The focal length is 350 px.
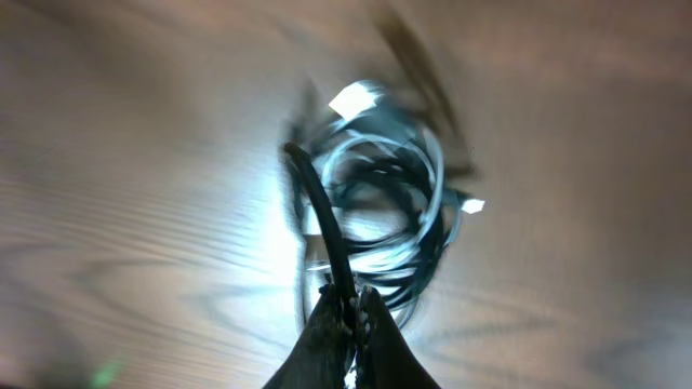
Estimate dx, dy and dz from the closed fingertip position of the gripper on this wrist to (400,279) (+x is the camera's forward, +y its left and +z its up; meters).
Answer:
(0.177, -0.045, -0.032)

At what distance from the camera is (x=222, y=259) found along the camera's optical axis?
0.948 ft

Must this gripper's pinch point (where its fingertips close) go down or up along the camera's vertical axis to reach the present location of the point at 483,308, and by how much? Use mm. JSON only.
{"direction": "down", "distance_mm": 58}

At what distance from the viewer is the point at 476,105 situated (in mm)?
228

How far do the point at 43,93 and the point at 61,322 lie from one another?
21.8 cm

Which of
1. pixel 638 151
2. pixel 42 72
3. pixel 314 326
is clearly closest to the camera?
pixel 314 326

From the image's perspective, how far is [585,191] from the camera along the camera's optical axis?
240 millimetres

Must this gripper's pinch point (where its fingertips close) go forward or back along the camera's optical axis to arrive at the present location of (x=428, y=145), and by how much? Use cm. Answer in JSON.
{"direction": "forward", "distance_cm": 14.5}

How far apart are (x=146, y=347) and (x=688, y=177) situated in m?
0.457

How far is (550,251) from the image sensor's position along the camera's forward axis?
0.258 metres

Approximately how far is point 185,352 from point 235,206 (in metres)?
0.166

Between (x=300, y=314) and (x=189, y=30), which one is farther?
(x=300, y=314)

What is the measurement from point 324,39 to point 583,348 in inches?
12.32

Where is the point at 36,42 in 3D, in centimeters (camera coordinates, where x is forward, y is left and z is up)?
(24.2, 21.3, 10.5)

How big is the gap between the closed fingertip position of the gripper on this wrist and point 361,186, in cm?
16.3

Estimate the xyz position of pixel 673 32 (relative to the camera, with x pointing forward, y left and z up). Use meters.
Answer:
(0.203, -0.192, 0.093)

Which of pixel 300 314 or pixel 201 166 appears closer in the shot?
pixel 201 166

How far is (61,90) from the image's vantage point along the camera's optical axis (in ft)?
0.828

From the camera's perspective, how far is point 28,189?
0.284 m

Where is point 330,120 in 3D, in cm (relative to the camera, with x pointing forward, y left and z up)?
(24.0, 0.9, 5.0)

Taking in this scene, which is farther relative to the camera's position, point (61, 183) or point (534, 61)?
point (61, 183)

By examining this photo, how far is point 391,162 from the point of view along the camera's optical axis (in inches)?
9.61

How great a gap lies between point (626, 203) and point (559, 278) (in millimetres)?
70

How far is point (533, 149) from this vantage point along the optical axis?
0.234 metres

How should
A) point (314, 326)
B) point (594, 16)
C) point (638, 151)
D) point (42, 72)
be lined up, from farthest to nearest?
point (42, 72) → point (638, 151) → point (594, 16) → point (314, 326)

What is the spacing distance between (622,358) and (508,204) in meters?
0.171

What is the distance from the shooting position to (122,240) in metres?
0.292
